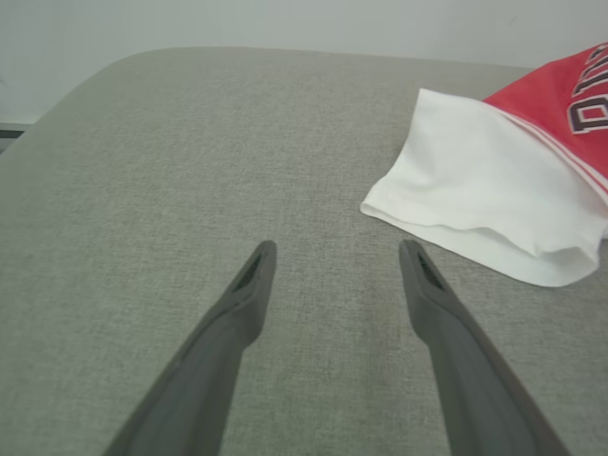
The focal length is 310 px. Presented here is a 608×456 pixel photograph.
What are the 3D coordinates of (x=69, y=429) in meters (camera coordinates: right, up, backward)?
(-0.097, -0.083, -0.133)

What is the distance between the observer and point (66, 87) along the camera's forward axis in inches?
26.52

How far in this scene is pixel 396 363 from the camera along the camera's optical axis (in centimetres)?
13.5

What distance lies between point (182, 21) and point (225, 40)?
0.076 m

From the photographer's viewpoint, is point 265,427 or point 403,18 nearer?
point 265,427

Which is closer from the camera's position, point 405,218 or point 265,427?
point 265,427

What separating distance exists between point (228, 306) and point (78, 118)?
0.280 metres

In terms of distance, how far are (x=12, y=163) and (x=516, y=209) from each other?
0.342 m

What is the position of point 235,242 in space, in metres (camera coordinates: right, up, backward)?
(-0.037, -0.008, -0.174)

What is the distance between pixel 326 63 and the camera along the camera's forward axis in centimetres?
31.2

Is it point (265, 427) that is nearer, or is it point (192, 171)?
point (265, 427)

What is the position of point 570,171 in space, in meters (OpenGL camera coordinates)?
(0.143, 0.030, -0.151)

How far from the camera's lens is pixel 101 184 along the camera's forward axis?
0.690ft

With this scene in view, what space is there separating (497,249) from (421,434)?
0.097 m

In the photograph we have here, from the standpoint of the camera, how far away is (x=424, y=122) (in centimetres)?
16.9

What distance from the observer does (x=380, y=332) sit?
5.59 inches

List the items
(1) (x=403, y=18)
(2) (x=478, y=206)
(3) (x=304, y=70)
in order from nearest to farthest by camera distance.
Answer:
(2) (x=478, y=206) → (3) (x=304, y=70) → (1) (x=403, y=18)

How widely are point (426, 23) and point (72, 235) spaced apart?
56.3 centimetres

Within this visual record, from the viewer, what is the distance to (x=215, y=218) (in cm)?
18.4

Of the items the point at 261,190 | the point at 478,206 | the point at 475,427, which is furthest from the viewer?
the point at 261,190

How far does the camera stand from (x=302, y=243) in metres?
0.170

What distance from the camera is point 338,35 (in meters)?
0.517

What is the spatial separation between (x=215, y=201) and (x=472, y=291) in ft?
0.498
